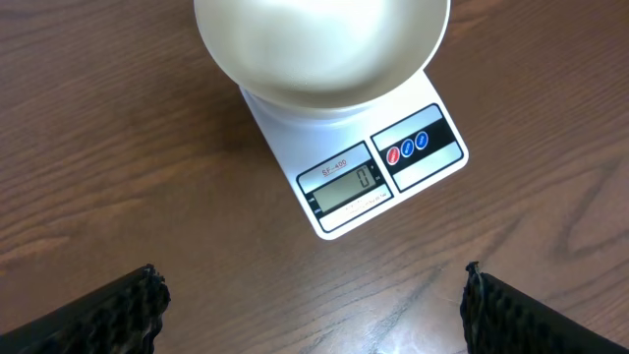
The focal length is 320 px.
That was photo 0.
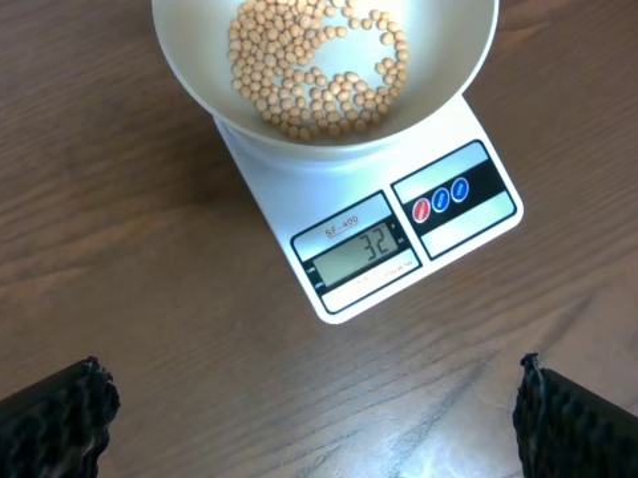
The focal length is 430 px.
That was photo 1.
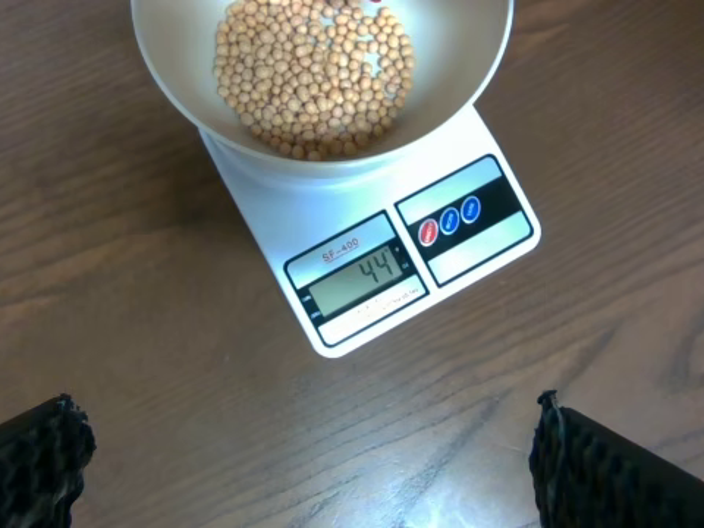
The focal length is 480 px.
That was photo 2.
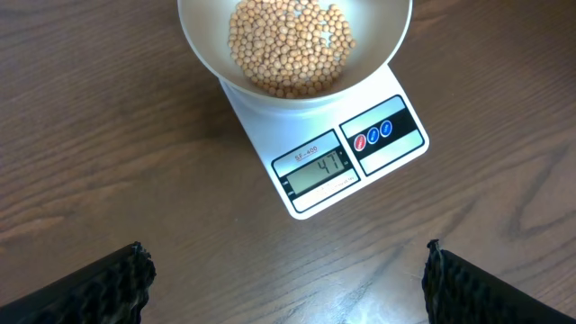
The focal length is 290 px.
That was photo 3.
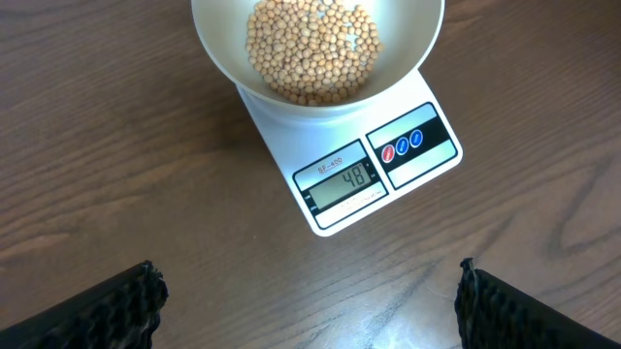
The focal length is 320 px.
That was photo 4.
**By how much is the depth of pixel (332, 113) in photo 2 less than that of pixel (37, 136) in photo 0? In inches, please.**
1.5

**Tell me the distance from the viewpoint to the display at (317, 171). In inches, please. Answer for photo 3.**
10.7

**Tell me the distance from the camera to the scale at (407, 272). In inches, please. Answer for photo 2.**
10.9

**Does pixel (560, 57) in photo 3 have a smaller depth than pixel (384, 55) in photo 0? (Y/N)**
N

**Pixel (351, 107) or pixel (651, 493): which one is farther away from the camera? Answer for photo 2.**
pixel (351, 107)

